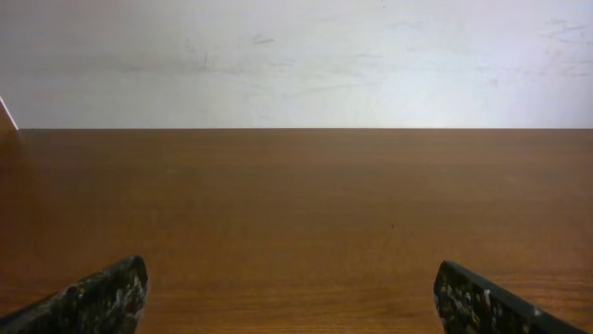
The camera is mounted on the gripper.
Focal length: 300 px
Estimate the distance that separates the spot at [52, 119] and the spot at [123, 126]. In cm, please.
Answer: 14.4 cm
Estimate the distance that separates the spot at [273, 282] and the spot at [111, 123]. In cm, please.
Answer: 52.9 cm
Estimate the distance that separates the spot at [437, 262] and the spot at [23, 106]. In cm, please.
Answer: 78.9 cm
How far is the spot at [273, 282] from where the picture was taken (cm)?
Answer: 30.0 cm
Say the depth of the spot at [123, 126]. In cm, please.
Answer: 62.7 cm
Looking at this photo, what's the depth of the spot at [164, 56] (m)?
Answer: 0.557 m
